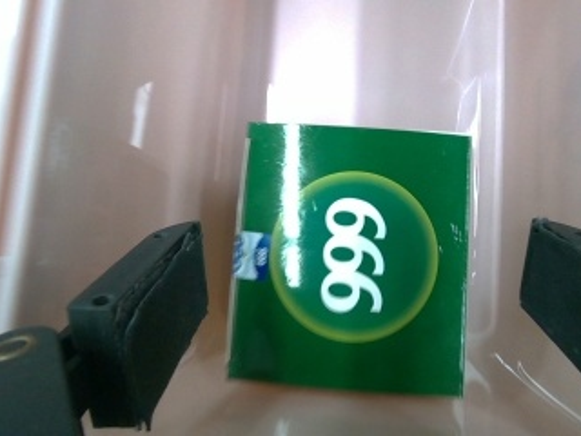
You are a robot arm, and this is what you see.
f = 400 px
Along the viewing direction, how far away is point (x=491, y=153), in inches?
Roughly 8.0 in

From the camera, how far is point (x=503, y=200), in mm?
Roughly 201 mm

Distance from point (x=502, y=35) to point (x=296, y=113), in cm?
Roughly 12.2 cm

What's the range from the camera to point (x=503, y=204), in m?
Roughly 0.201 m

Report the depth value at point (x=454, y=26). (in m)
Roughly 0.212 m

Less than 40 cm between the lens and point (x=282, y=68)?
Yep

